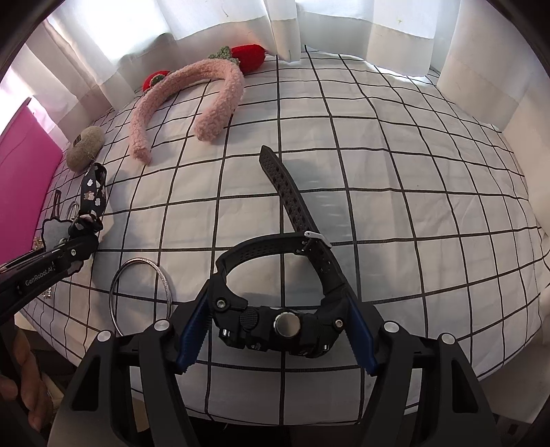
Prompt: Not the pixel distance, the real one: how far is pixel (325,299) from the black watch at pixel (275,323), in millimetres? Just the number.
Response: 41

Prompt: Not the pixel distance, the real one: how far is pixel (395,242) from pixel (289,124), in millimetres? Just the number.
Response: 130

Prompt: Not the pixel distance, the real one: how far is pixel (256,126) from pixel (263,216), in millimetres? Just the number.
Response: 90

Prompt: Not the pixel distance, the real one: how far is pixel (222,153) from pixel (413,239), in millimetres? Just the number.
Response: 163

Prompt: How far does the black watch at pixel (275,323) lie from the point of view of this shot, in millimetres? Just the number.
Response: 76

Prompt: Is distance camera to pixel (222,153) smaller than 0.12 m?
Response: no

